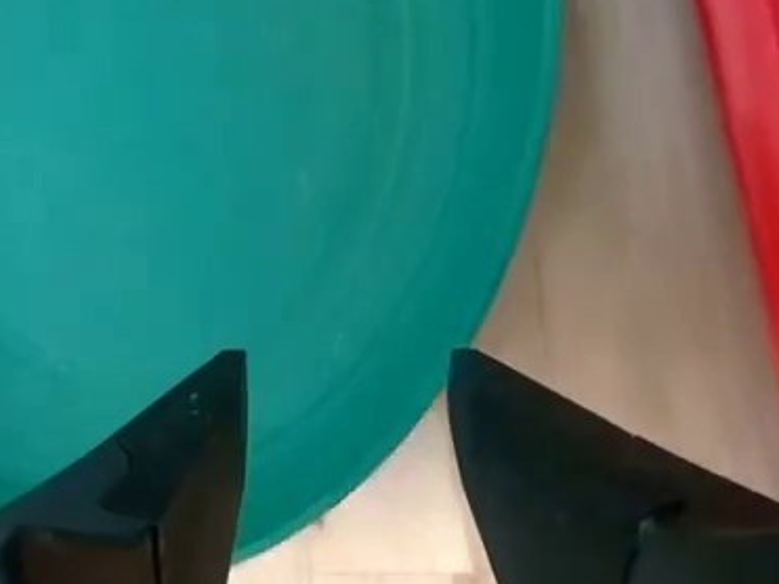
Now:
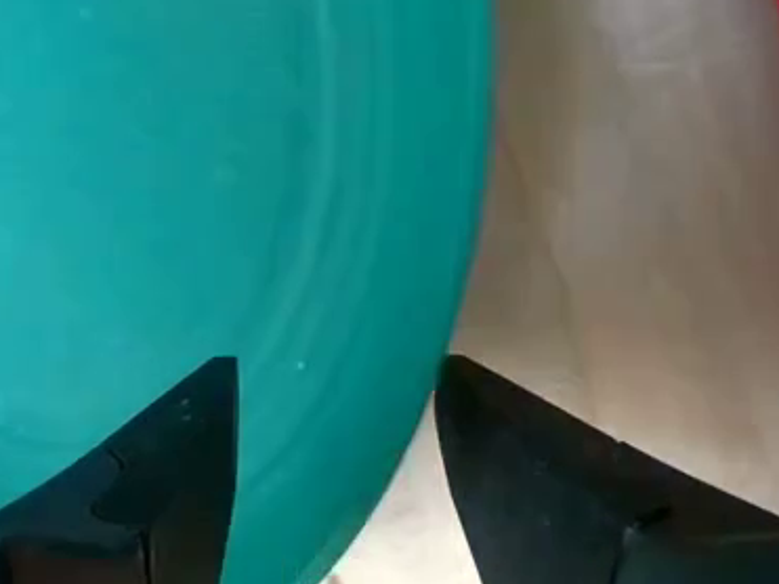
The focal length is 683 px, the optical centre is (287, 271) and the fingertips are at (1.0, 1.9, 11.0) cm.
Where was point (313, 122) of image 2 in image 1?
[384, 143]
